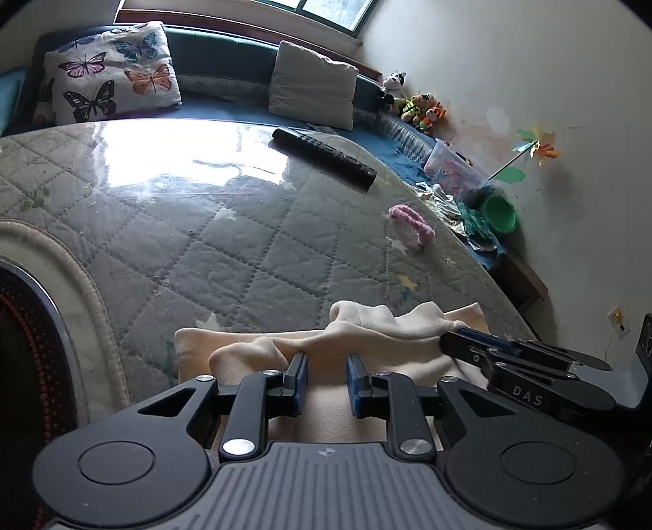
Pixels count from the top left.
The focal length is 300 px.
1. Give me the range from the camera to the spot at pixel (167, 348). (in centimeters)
Around 15.4 cm.
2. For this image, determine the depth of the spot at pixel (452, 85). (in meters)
It's about 1.632 m away.
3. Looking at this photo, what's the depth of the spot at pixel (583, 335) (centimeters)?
Roughly 125.8 cm from the viewpoint.
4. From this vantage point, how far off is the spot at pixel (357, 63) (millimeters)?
Estimated at 1978 mm.
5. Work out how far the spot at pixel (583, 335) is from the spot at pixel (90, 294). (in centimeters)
I get 198.1 cm.
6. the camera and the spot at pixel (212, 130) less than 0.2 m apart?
No
